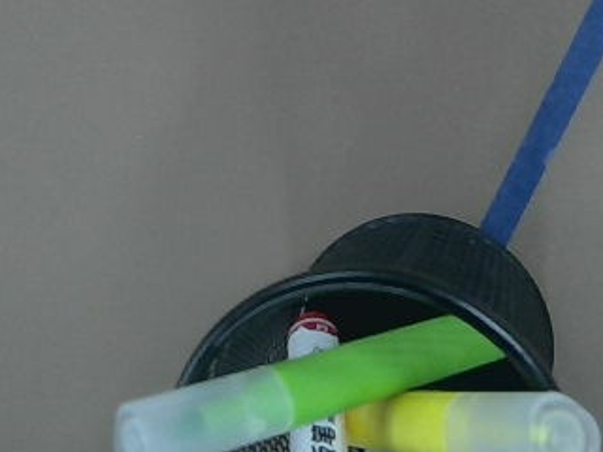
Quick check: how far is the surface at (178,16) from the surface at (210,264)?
3 inches.
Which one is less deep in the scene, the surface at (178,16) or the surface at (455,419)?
The surface at (455,419).
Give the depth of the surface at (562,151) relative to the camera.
10 inches.
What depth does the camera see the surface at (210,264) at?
12 inches.
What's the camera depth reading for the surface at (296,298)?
7 inches.
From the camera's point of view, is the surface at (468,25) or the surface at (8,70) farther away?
The surface at (8,70).
